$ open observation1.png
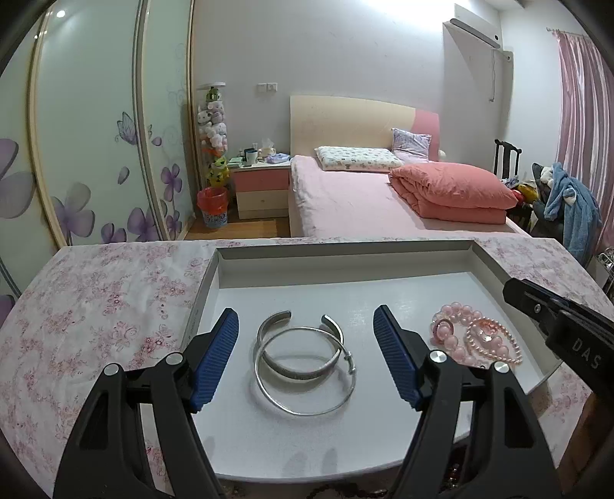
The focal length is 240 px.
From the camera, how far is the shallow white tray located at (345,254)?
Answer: 254 mm
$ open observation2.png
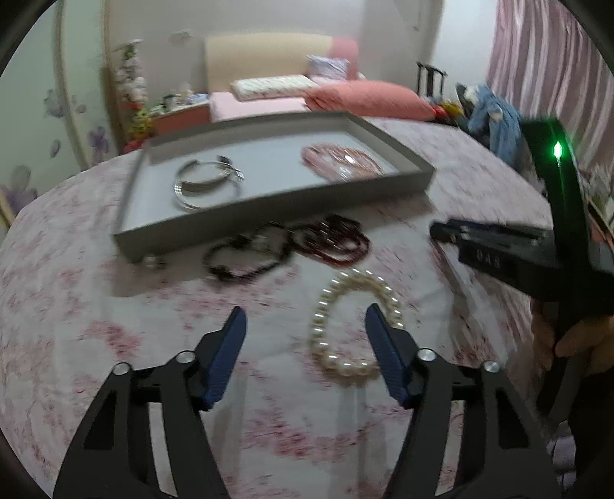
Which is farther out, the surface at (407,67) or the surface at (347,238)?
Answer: the surface at (407,67)
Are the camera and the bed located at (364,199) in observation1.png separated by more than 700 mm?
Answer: yes
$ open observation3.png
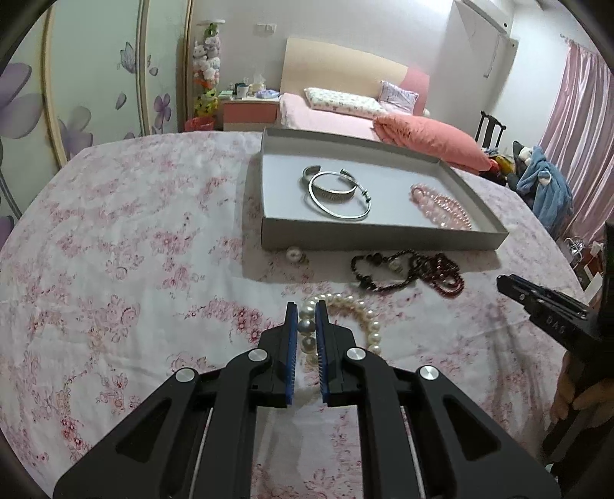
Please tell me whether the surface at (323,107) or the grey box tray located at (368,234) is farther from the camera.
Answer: the surface at (323,107)
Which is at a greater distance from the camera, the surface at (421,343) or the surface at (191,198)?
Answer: the surface at (191,198)
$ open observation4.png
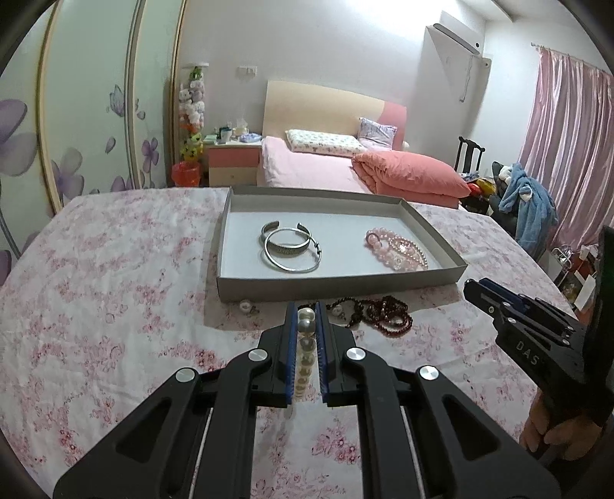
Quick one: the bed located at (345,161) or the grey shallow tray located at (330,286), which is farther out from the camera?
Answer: the bed
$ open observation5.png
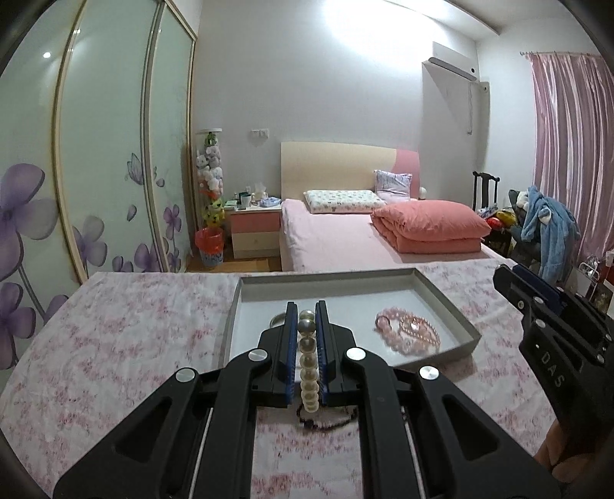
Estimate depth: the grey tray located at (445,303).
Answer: 329 mm
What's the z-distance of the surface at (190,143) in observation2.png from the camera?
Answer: 284 mm
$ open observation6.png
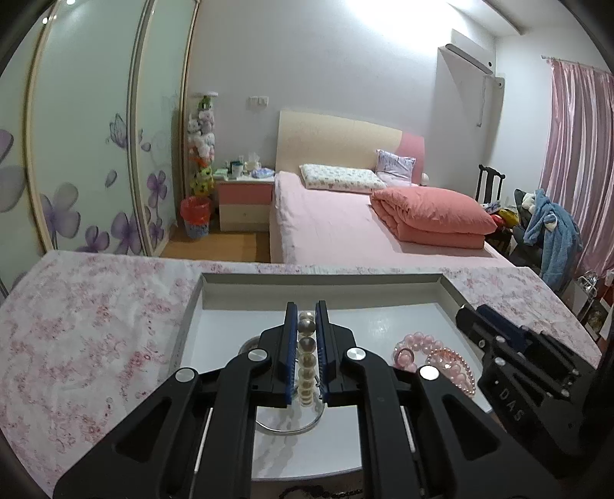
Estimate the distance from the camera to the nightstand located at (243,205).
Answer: 1857 mm
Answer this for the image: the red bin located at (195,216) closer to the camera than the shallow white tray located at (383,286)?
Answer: no
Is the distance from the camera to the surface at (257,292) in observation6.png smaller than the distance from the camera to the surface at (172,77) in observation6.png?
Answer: yes
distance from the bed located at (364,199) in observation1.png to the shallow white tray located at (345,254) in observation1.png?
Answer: 1069 mm
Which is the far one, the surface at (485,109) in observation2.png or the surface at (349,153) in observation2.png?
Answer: the surface at (485,109) in observation2.png
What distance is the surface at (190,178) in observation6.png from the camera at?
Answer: 1886 mm
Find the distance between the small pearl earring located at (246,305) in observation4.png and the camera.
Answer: 220 mm
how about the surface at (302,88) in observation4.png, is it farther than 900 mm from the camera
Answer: yes
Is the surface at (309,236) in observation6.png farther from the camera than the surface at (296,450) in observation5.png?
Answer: yes
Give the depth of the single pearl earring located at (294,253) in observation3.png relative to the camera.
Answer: 192 mm
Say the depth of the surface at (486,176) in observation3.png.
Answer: 1792 mm
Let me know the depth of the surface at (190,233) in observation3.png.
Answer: 196 mm
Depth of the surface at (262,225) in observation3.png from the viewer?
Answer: 177 mm
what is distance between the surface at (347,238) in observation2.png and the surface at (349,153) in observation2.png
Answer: 137 mm
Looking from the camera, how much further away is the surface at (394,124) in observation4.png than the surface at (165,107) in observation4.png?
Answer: 652 mm
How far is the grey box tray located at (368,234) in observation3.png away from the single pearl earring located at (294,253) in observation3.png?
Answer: 66 mm
